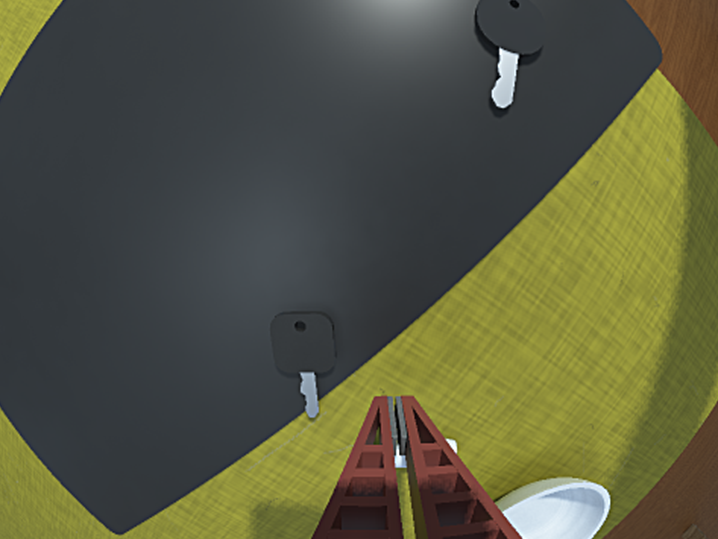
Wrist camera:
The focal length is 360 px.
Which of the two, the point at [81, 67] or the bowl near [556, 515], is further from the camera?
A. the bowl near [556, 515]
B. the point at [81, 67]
A. the bowl near [556, 515]

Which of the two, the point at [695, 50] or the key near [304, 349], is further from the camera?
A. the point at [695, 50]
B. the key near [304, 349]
A. the point at [695, 50]

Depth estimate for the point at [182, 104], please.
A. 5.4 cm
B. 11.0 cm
B. 11.0 cm

